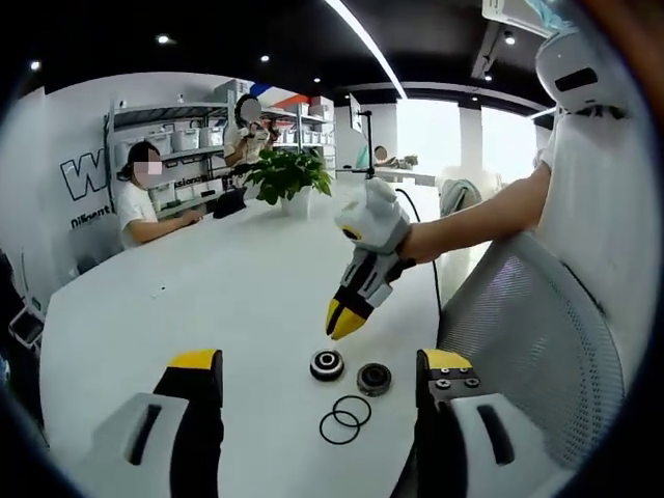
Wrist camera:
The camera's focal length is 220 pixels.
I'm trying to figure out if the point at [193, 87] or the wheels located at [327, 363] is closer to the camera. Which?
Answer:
the wheels located at [327, 363]
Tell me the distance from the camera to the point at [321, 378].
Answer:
245 millimetres
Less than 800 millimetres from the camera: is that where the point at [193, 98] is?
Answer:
no
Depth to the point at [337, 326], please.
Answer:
266 millimetres
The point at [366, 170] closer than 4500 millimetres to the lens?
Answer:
yes
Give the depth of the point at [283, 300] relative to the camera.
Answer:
409 millimetres
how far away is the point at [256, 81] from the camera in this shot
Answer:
2856 millimetres
